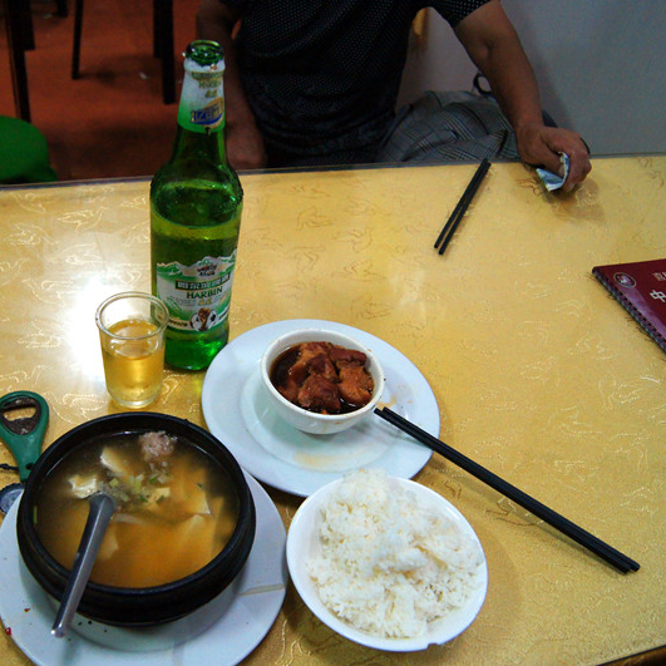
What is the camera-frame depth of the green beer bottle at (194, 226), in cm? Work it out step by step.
Opposite edges: (194, 41), (194, 371)
True span across the line of sight ~ 27.5 cm
Span in the image = 371 - 41 = 330 px
Focal length ~ 750 px
Depth = focal length * true span / span in the image = 750 * 27.5 / 330 = 62.5 cm
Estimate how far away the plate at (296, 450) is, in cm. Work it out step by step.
Opposite edges: (201, 411), (440, 411)
True span across the line of sight ~ 21.3 cm
Span in the image = 440 - 201 = 239 px
Depth = focal length * true span / span in the image = 750 * 21.3 / 239 = 66.8 cm
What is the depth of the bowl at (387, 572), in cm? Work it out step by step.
Opposite edges: (285, 559), (486, 559)
True span across the line of sight ~ 14.2 cm
Span in the image = 486 - 285 = 201 px
Depth = focal length * true span / span in the image = 750 * 14.2 / 201 = 53.0 cm
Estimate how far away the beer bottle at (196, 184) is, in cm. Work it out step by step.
Opposite edges: (198, 39), (198, 371)
True span across the line of sight ~ 27.6 cm
Span in the image = 371 - 39 = 332 px
Depth = focal length * true span / span in the image = 750 * 27.6 / 332 = 62.3 cm
